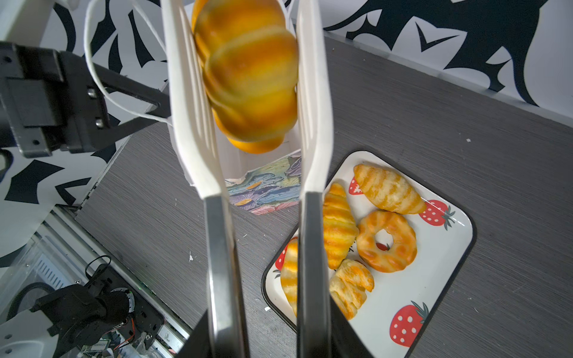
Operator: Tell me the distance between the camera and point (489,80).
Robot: The range from the camera to point (489,80) is 43.7 cm.
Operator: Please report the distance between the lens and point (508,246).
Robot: The scene depth at point (508,246) is 36.2 cm.
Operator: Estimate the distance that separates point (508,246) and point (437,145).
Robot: The estimated distance from point (437,145) to point (508,246) is 20.5 cm.
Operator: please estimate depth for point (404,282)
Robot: Point (404,282) lies at roughly 36.9 cm from the camera.
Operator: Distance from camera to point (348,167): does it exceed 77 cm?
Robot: No.
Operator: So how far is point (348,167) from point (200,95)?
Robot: Point (200,95) lies at a distance from point (348,167) of about 39.9 cm.
